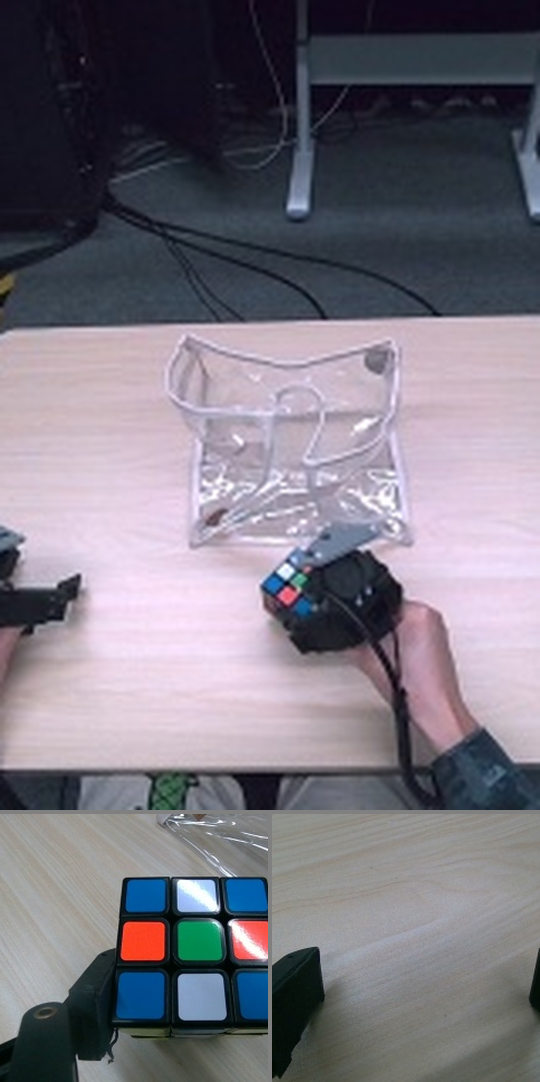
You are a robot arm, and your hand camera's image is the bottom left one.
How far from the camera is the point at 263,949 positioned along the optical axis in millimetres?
66

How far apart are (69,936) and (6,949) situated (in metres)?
0.041

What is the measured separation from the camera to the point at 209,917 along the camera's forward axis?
0.244 feet

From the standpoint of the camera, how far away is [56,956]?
0.166 meters

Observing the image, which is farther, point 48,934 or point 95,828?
point 95,828

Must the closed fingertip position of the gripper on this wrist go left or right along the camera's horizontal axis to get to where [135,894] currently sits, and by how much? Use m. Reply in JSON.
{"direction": "left", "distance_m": 0.026}

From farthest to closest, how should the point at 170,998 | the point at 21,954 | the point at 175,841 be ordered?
the point at 175,841
the point at 21,954
the point at 170,998

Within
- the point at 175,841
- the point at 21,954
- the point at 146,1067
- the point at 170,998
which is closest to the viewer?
the point at 170,998

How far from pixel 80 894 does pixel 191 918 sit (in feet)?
0.417

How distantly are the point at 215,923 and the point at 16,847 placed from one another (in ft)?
0.647

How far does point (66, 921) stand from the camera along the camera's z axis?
0.176 metres

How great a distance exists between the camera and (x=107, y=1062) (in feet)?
0.442

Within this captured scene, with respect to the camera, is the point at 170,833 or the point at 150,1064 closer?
the point at 150,1064

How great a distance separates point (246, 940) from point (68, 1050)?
54 mm

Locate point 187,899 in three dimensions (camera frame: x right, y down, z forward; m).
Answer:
(0.017, -0.016, 0.077)

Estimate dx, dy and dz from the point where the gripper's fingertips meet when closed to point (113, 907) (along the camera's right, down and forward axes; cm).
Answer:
(-4.1, -3.5, 6.7)

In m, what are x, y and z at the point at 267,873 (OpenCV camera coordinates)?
(0.103, -0.058, 0.174)

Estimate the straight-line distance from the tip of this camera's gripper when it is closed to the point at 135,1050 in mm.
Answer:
62

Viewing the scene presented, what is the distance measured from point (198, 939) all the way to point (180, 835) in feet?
0.521

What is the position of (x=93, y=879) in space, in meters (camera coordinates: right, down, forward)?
(-0.030, -0.052, 0.189)

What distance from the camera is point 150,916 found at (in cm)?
7.8

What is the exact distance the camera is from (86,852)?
0.660 ft

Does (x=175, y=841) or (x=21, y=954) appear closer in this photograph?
(x=21, y=954)

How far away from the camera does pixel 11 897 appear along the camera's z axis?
19.0 centimetres

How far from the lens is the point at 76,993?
0.064m

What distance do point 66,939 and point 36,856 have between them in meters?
0.082

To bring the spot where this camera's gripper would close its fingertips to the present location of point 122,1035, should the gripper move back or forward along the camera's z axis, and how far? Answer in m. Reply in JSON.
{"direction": "forward", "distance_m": 0.030}
